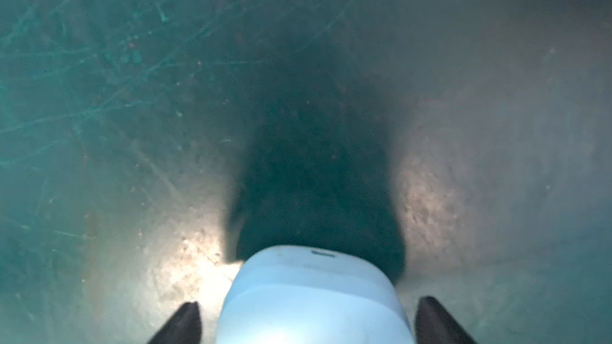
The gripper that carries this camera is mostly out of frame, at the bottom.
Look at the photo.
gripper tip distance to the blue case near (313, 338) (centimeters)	1.2
